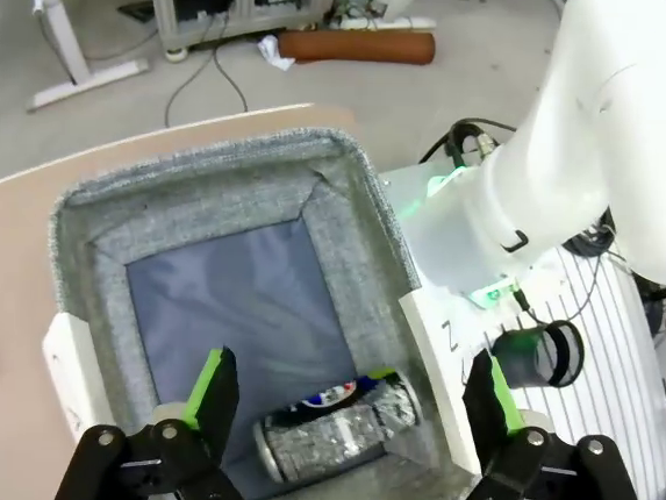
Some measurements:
Weighing the spot at (216, 200) against the spot at (646, 145) for camera distance, the nearer is the spot at (646, 145).
The range from the camera to the spot at (631, 204) is 219mm.
From where the picture was taken, the spot at (11, 472) is about 244mm away.
Comparing the spot at (141, 15) and the spot at (625, 107), the smaller distance from the camera belongs to the spot at (625, 107).
In this image, the depth of the spot at (27, 34) is roughly 1301mm.
